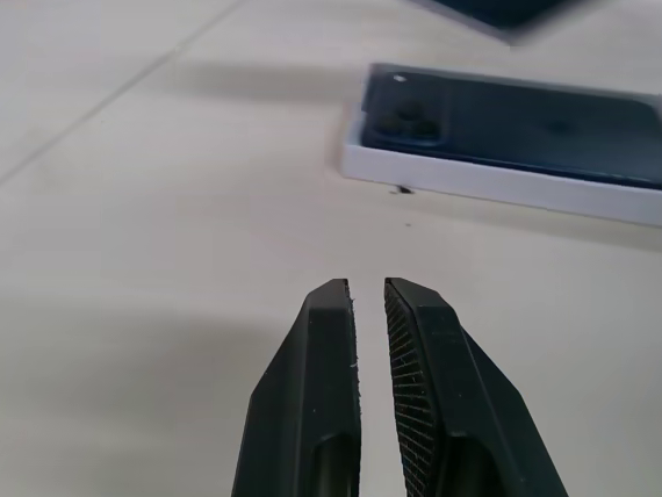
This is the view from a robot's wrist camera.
- Compare the depth of the spot at pixel (487, 203) and the spot at pixel (481, 403); which is closer to the camera?
- The spot at pixel (481, 403)
- Compare the depth of the spot at pixel (496, 209) and the spot at pixel (512, 426); which is closer to the camera?
- The spot at pixel (512, 426)
- Compare the depth of the spot at pixel (462, 151) and the spot at pixel (304, 314); which is closer to the camera?
- The spot at pixel (304, 314)
- Tell me the distance from the viewpoint to the spot at pixel (359, 167). Report lengths in centimeters.
- 22.7 centimetres
- Kindly provide the distance between the spot at pixel (481, 403) and the spot at pixel (304, 314). Report lengths in centimeters.
- 3.2 centimetres
